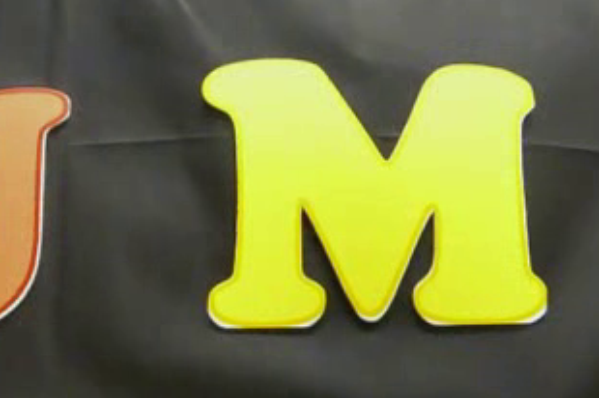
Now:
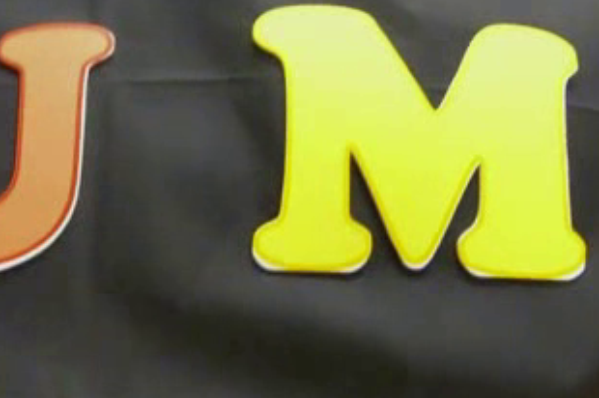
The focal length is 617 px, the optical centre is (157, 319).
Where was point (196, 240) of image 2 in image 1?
[154, 300]
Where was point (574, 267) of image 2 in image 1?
[535, 310]
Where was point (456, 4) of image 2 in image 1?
[409, 46]
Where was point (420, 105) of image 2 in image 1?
[371, 156]
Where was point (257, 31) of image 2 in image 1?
[208, 89]
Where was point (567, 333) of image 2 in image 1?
[530, 376]
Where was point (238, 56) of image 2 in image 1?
[190, 115]
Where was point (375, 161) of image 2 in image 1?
[327, 215]
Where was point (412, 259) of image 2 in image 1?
[367, 312]
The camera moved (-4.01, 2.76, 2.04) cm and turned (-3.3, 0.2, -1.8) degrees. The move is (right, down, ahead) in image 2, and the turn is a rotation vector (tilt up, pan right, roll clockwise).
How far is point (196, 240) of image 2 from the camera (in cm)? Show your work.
Same point in image 1: (154, 300)
Lens distortion: too large to triangulate
Estimated depth ~ 55.8 cm
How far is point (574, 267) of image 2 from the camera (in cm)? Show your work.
Same point in image 1: (535, 310)
Lens distortion: too large to triangulate
Estimated depth ~ 49.8 cm
